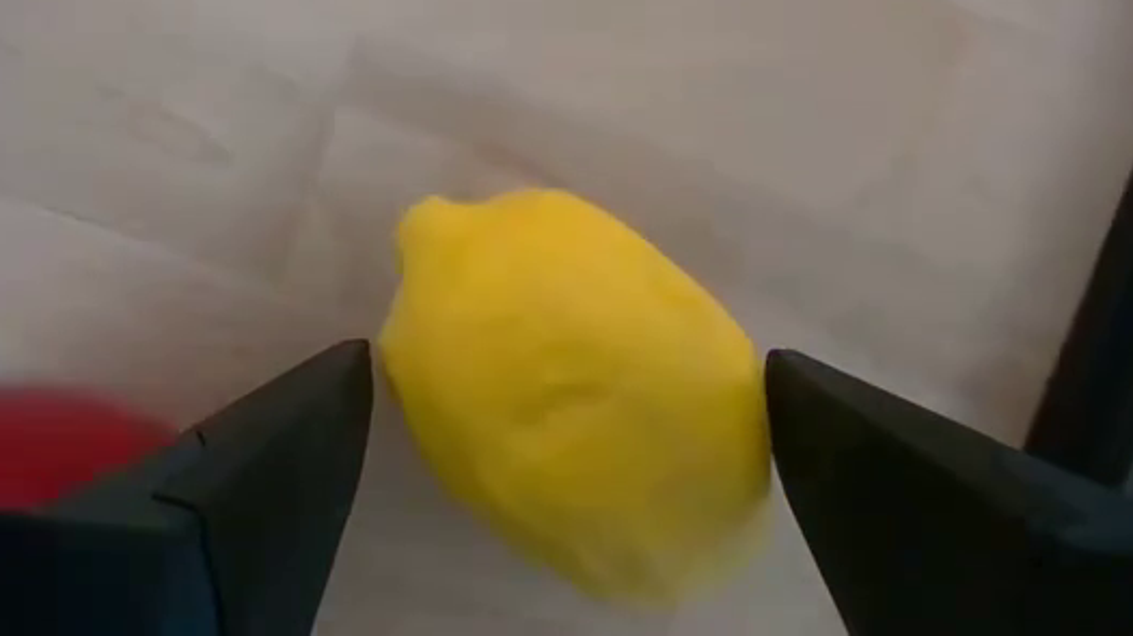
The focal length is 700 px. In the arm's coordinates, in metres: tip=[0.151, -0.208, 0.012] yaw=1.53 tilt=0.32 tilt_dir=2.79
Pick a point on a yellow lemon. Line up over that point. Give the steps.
Yellow lemon: pixel (572, 389)
Spot straight below the gripper: (577, 368)
Gap right in the image ≈ -0.004 m
Gap up in the image ≈ 0.000 m
Image right, in the arm's axes = (cos(yaw), sin(yaw)) = (cos(1.53), sin(1.53)) = (0.041, 0.999)
Image up, in the arm's axes = (-sin(yaw), cos(yaw)) = (-0.999, 0.041)
Move = gap right × image right + gap up × image up = -0.004 × (0.041, 0.999) + 0.000 × (-0.999, 0.041) = (0.000, -0.004) m
New position = tip + move = (0.151, -0.208) + (0.000, -0.004) = (0.151, -0.212) m
Distance to move = √(0.000² + (-0.004)²) = 0.004 m
Lined up before the move (within 0.02 m)? 0.004 < 0.02, so yes
